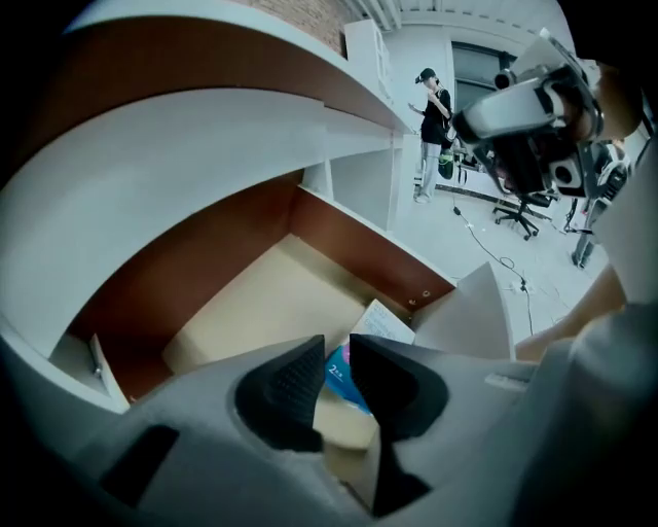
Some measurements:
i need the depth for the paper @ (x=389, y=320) 21.5 cm
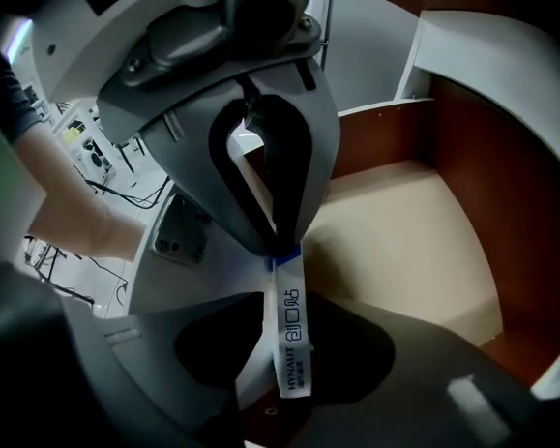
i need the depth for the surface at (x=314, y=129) 8.9 cm
